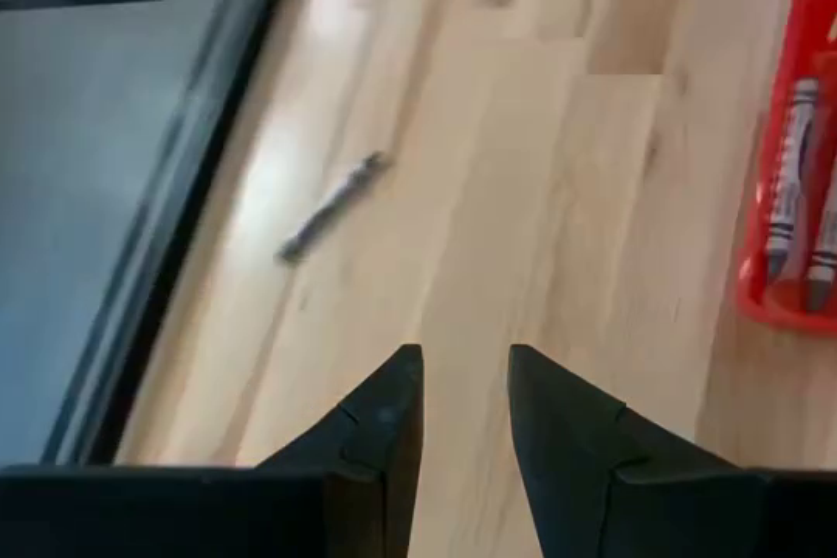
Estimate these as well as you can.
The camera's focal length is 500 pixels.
**Question:** Nearest to the fingers out of the grey crayon seen at (375, 163) and the grey-tipped white crayon seen at (788, 183)?
**Answer:** grey-tipped white crayon

